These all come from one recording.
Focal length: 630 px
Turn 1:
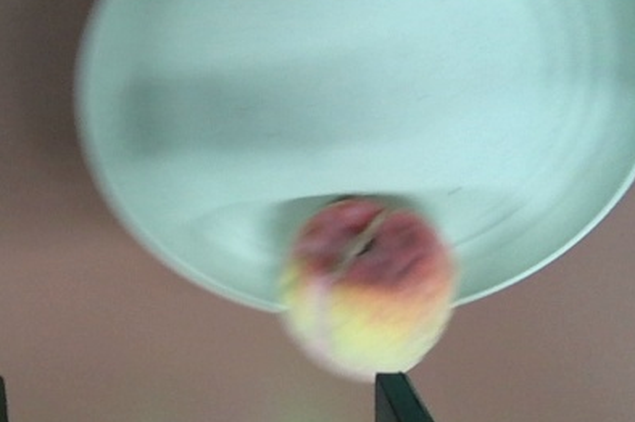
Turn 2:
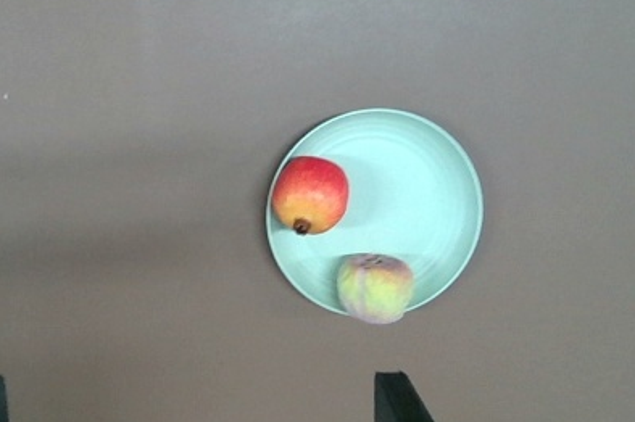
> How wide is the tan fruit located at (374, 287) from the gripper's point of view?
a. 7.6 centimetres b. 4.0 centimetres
a. 7.6 centimetres
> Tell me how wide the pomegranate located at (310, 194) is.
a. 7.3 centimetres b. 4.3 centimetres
a. 7.3 centimetres
